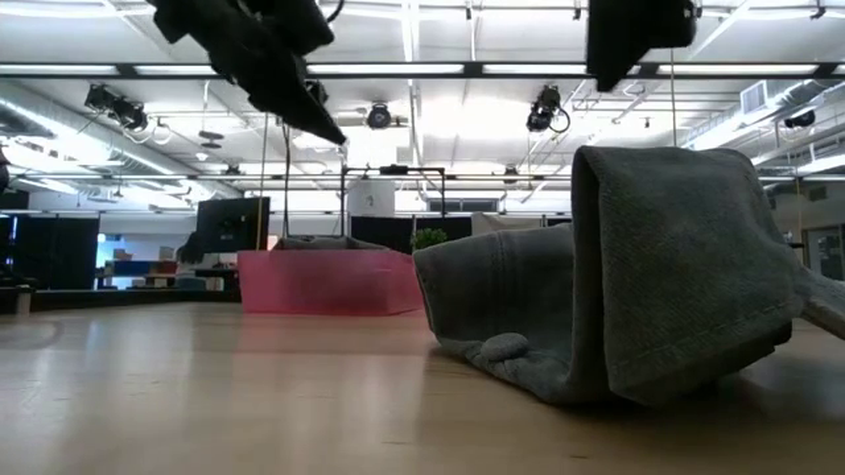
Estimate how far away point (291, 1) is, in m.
0.416
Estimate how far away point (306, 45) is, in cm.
45.1
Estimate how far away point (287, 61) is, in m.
0.389
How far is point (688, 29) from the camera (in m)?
0.323
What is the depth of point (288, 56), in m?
0.387
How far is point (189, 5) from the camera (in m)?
0.420
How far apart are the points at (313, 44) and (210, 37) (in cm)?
9.9
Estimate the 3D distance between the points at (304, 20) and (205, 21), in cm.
9.8
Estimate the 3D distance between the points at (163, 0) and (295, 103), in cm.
19.4
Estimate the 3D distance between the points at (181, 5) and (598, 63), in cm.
39.7
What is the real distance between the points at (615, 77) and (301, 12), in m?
0.296
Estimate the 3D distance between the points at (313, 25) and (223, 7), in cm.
8.9
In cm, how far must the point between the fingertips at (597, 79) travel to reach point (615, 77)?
1.5
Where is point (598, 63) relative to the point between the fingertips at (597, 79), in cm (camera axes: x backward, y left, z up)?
1.5, 0.5, 0.5
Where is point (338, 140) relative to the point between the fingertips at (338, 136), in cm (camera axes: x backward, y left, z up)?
-1.7, 0.3, 0.0
